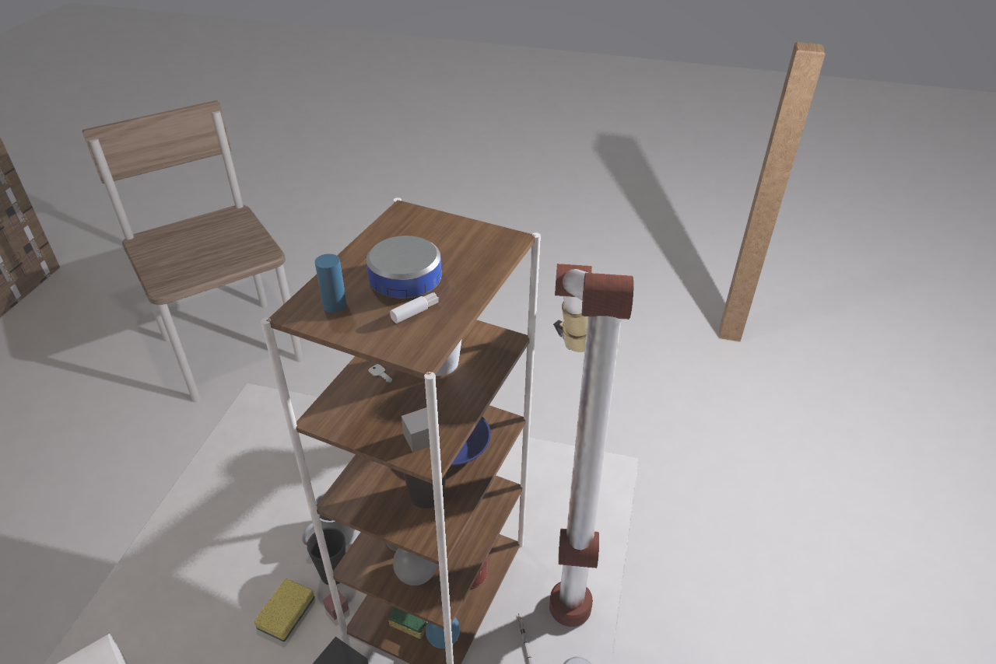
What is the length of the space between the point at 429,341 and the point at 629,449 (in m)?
1.763

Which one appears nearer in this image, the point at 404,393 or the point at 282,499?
the point at 404,393

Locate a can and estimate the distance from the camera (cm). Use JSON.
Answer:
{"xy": [404, 267], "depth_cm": 83.3}

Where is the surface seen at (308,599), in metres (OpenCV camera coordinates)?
(-0.328, 0.464, 1.290)

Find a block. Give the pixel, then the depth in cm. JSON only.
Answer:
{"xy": [416, 429], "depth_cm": 88.0}

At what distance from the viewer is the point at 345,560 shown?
1168 mm

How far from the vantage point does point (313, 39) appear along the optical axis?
5.286 metres

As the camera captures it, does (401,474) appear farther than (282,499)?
No

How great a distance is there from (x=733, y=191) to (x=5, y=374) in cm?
323.7

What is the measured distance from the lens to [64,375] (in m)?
2.676

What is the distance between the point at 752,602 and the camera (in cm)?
203.0

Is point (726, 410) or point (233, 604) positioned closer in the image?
point (233, 604)

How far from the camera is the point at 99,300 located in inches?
118.41

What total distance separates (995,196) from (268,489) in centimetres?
380.7

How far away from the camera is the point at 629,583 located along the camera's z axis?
2071 millimetres

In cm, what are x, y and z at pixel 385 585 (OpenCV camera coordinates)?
(-17.1, 38.7, 113.5)

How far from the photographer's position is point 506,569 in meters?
1.349

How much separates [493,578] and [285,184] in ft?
9.415

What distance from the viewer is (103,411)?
2.545m
